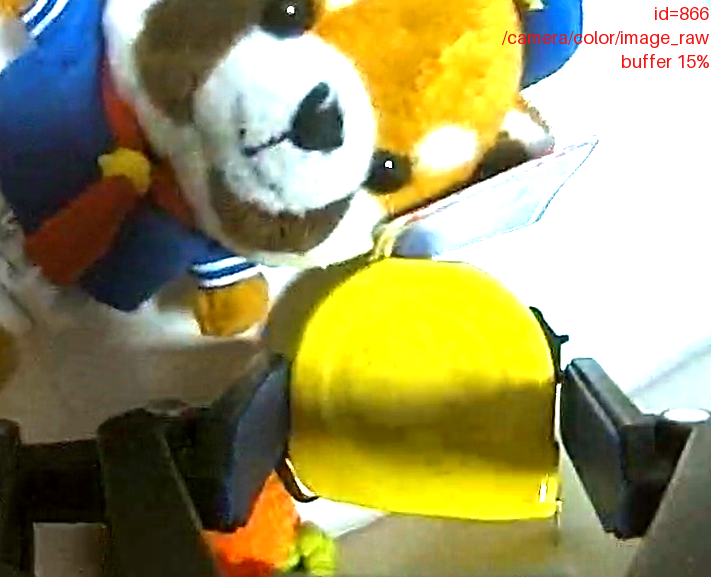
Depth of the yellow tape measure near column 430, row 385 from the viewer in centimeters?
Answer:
13.5 centimetres
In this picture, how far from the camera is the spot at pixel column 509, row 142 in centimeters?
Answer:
13.1 centimetres
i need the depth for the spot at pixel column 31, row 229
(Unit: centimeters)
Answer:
12.8 centimetres
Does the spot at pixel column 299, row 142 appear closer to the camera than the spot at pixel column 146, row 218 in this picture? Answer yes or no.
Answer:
yes
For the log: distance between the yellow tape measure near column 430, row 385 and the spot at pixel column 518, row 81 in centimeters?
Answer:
5.2 centimetres
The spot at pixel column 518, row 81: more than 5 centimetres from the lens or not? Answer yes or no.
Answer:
yes
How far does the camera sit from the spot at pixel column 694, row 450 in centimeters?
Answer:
9.0 centimetres
